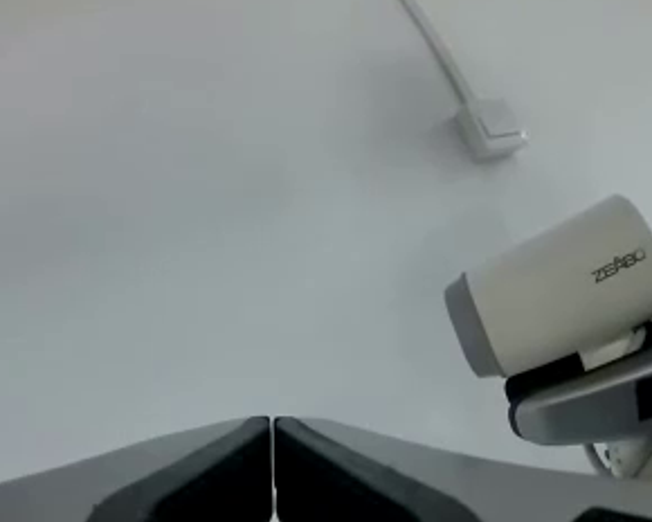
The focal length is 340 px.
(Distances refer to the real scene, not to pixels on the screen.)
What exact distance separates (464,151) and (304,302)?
1.023 feet

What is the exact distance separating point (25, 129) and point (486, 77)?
0.751m

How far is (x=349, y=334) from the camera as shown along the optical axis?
40.3 cm

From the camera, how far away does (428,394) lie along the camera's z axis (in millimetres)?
403

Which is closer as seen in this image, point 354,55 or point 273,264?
point 273,264

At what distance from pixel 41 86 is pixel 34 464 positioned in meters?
0.588

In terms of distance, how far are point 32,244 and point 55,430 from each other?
0.850 feet

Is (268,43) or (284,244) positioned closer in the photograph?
(284,244)

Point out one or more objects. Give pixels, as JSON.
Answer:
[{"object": "hair dryer", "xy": [558, 282]}]

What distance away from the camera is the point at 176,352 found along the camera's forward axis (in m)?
0.374

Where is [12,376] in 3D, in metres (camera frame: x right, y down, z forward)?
(-0.420, 0.165, 0.335)

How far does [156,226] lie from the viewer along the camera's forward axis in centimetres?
39.5

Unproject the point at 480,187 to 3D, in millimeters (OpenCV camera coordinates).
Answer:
(218, -101, 460)

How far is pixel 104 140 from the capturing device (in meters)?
0.404

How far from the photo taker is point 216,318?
15.24 inches

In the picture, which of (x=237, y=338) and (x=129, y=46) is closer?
(x=237, y=338)

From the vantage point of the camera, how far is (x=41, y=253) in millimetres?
368

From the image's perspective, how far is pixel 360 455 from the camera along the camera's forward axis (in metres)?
0.081
